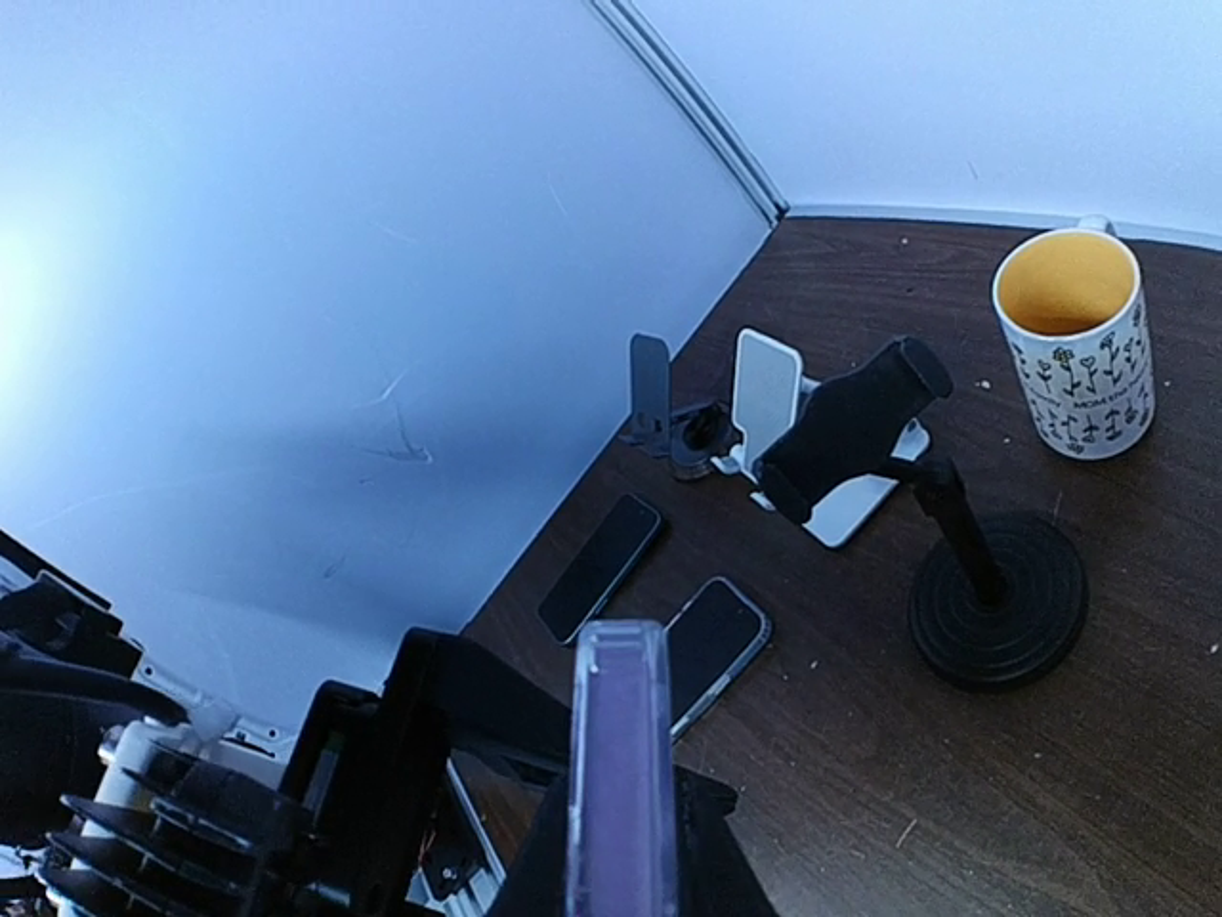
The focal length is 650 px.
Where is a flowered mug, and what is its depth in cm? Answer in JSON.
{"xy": [1066, 287], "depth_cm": 31.4}
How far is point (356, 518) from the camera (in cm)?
65.6
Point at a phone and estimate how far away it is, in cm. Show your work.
Location: (604, 562)
Edges: (552, 631), (647, 505)
Span in pixels = √((647 - 552)² + (631 - 505)²) = 158 px
Actual span ≈ 14.5 cm
Depth = focal length × actual span / span in pixels = 650 × 14.5 / 158 = 59.7 cm
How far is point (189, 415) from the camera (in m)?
0.54
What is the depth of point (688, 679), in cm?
44.5
